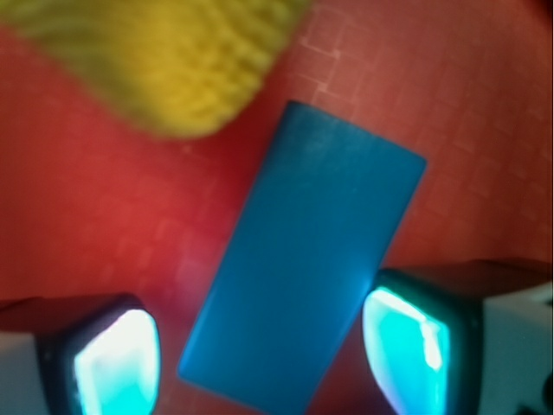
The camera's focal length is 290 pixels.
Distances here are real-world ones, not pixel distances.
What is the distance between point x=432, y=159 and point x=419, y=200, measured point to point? 0.012 m
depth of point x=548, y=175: 0.079 m
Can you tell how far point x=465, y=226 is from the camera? 0.081 m
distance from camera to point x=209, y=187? 0.082 m
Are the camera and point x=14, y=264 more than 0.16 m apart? No
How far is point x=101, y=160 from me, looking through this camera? 0.082 m
